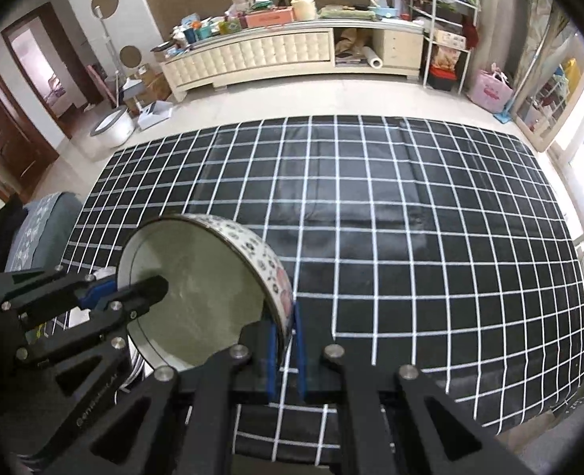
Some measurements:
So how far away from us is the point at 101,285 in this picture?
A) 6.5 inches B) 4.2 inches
B
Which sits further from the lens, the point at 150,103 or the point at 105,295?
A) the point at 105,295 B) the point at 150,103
B
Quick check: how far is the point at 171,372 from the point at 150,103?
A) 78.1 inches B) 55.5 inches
A
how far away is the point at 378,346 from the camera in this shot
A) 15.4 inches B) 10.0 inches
B
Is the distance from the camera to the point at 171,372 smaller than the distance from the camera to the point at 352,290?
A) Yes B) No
A
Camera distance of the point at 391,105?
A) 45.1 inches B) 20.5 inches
A
